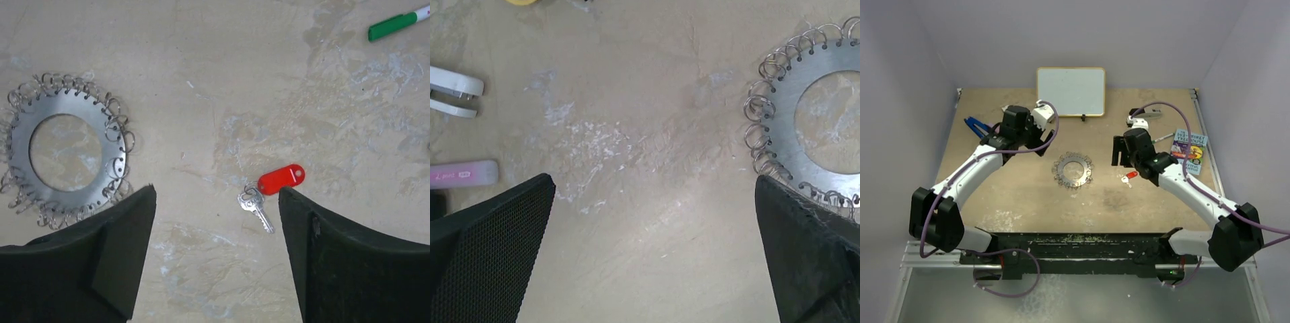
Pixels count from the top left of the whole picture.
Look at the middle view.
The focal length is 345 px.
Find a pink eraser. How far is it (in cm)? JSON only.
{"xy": [443, 174], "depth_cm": 33.3}
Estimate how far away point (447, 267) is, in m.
0.077
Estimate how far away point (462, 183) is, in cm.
33.2
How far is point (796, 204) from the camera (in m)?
0.105
